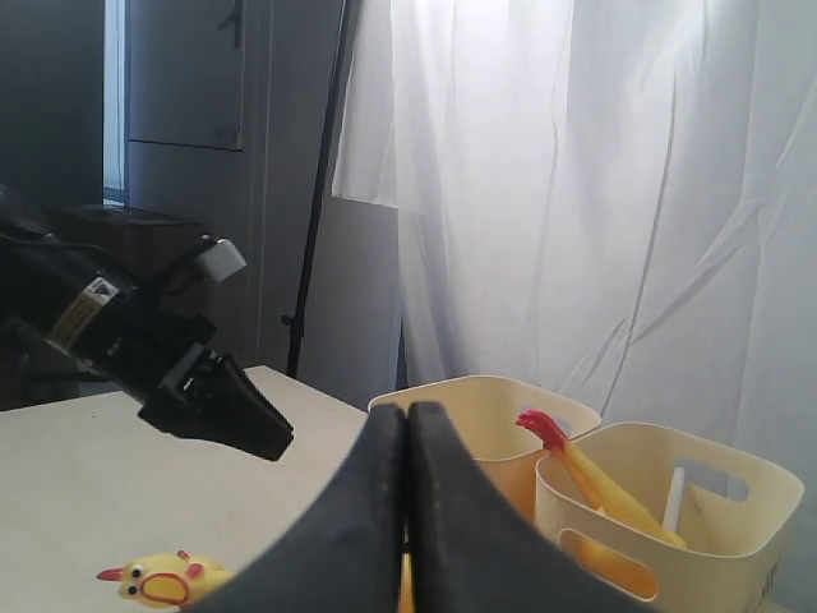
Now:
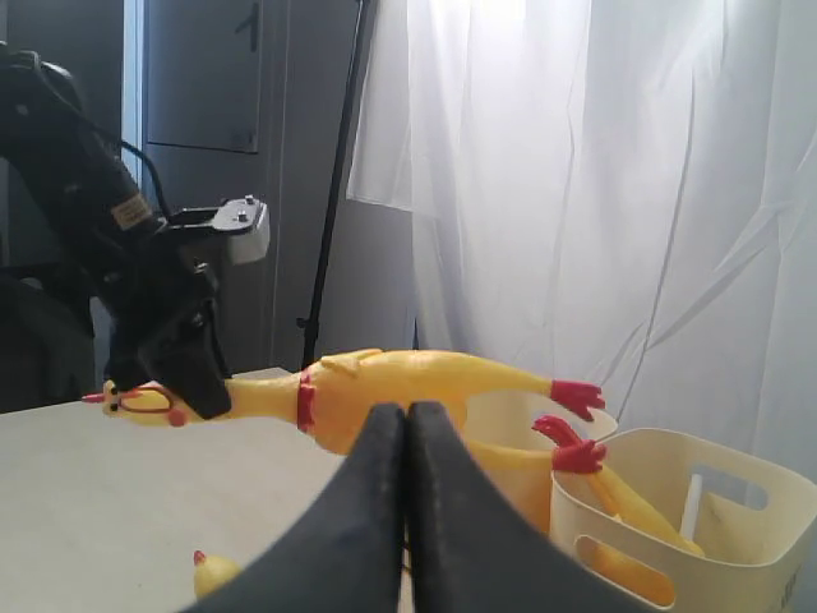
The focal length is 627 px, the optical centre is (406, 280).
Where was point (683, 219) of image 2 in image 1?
[665, 215]
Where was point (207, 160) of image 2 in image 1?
[190, 158]
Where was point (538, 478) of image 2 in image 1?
[521, 472]
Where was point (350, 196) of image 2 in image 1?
[335, 193]
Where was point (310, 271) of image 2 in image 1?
[296, 269]
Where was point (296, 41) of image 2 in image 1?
[280, 38]
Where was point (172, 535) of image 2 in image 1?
[158, 535]
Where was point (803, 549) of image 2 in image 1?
[783, 540]
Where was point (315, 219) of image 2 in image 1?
[300, 217]
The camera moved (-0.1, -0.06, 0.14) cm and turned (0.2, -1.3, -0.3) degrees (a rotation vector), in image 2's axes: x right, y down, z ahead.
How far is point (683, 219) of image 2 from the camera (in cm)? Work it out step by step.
Match in image 1: (665, 215)
Lens distortion: small
Without the rotation = (665, 215) rotated by (-0.2, 1.3, 0.3) degrees = (682, 218)
Parallax in x = 682 − 683 = -1 px, too small to triangulate
Estimated depth ≈ 81.1 cm
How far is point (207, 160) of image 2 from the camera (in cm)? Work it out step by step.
Match in image 1: (190, 158)
Lens distortion: small
Without the rotation = (190, 158) rotated by (-0.2, 1.3, 0.3) degrees = (207, 160)
Parallax in x = 207 − 207 = 0 px, too small to triangulate
Estimated depth ≈ 211.6 cm
